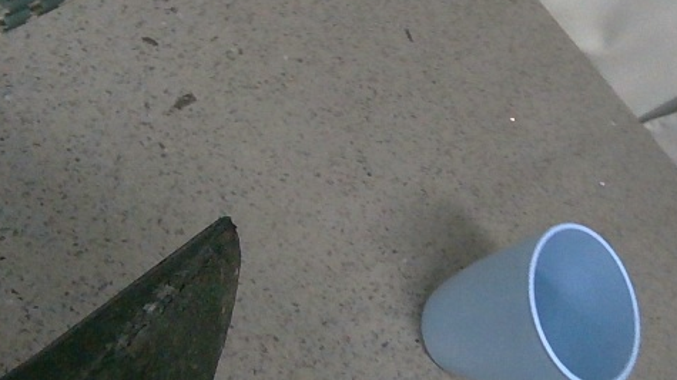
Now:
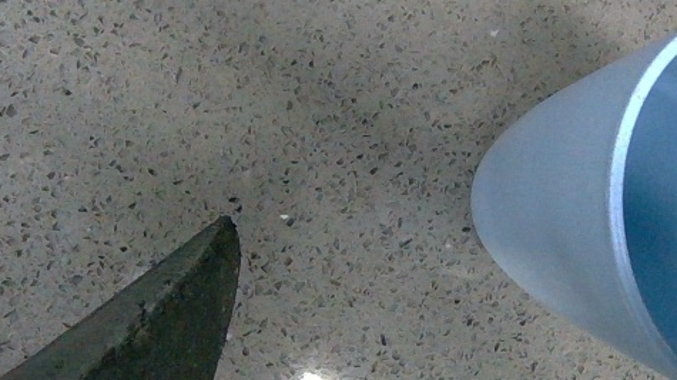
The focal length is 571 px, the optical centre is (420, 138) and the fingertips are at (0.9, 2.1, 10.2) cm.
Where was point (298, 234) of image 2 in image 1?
[328, 330]
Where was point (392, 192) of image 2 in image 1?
[379, 312]
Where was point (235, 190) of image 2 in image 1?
[296, 298]
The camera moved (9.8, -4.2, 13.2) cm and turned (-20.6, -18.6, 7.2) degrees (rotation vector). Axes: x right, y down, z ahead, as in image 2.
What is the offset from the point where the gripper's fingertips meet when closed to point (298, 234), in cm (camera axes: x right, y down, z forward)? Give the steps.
Match in image 1: (328, 330)
Lens distortion: small
Without the rotation = (328, 330) rotated by (20.6, 18.6, -7.2) degrees = (527, 115)
Shift in x = 527 - 298 = 229 px
Pixels from centre = 527 - 420 = 107 px
Depth = (focal length * move right - pixels from centre * move ahead) / shift = (571 * 9.8 - 107 * 13.2) / 229 = (5595.8 - 1412.4) / 229 = 4183.4 / 229 = 18.3 cm
Right of the camera = (x - centre x) * depth / focal length = (298 - 420) * 18.3 / 571 = -3.9 cm
Down from the camera = (y - centre y) * depth / focal length = (234 - 138) * 18.3 / 571 = 3.1 cm
From the fingertips = (right, down, depth) - fingertips = (-3.9, 3.1, 18.3) - (0.9, 2.1, 10.2) = (-4.8, 1.0, 8.1) cm
Between the fingers? no
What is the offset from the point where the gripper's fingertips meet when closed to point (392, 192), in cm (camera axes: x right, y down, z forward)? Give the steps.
Match in image 1: (379, 312)
Lens distortion: small
Without the rotation = (379, 312) rotated by (20.6, 18.6, -7.2) degrees = (576, 94)
Shift in x = 576 - 392 = 184 px
Pixels from centre = 576 - 420 = 156 px
Depth = (focal length * move right - pixels from centre * move ahead) / shift = (571 * 9.8 - 156 * 13.2) / 184 = (5595.8 - 2059.2) / 184 = 3536.6 / 184 = 19.2 cm
Right of the camera = (x - centre x) * depth / focal length = (392 - 420) * 19.2 / 571 = -0.9 cm
Down from the camera = (y - centre y) * depth / focal length = (192 - 138) * 19.2 / 571 = 1.8 cm
From the fingertips = (right, down, depth) - fingertips = (-0.9, 1.8, 19.2) - (0.9, 2.1, 10.2) = (-1.8, -0.3, 9.0) cm
Between the fingers? no
